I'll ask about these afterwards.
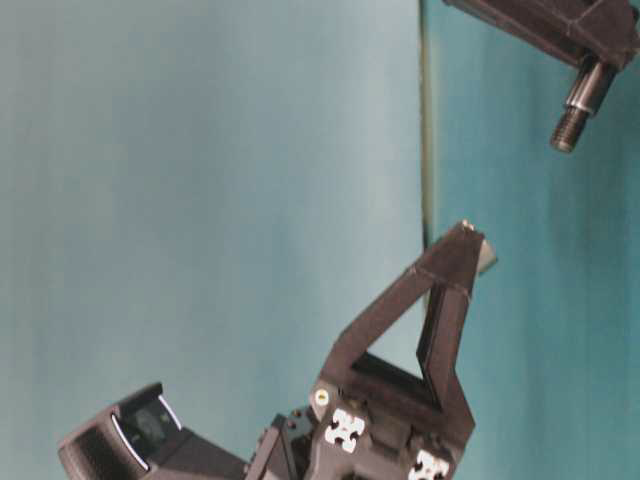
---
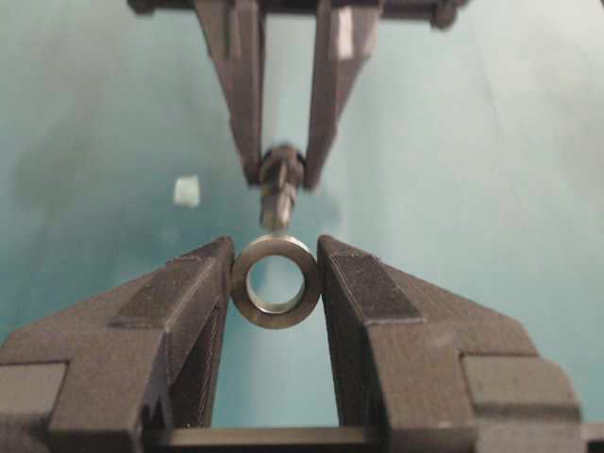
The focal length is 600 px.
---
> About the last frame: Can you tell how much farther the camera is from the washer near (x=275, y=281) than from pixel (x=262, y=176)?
About 74 mm
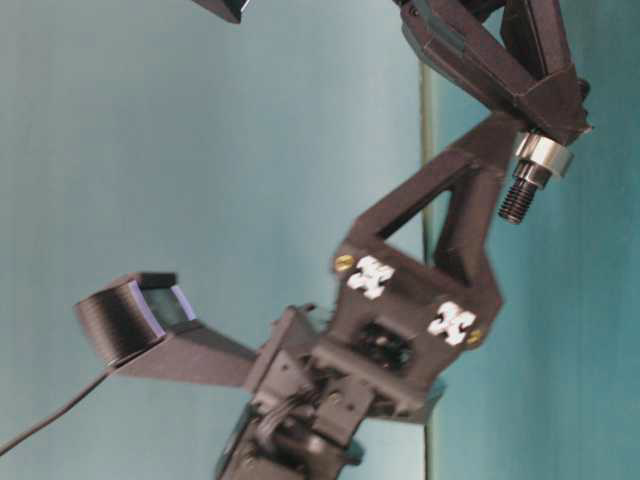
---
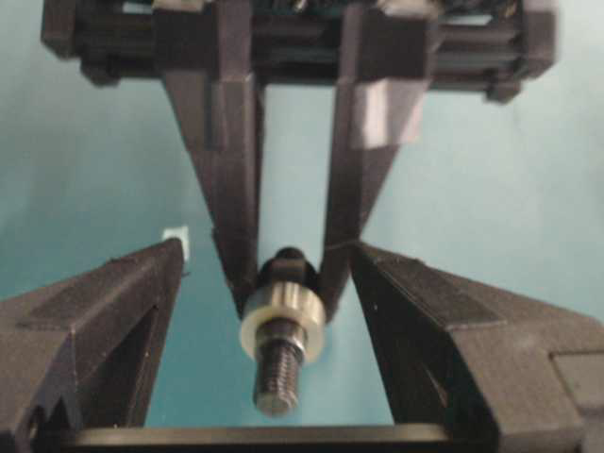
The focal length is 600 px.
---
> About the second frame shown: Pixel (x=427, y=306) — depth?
About 94 mm
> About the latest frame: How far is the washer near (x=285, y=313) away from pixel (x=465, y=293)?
About 70 mm
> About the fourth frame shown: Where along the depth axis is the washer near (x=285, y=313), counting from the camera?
About 162 mm
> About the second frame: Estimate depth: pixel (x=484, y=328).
About 83 mm
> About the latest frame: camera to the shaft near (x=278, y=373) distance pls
About 159 mm
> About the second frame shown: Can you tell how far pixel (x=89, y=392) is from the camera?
About 72 mm
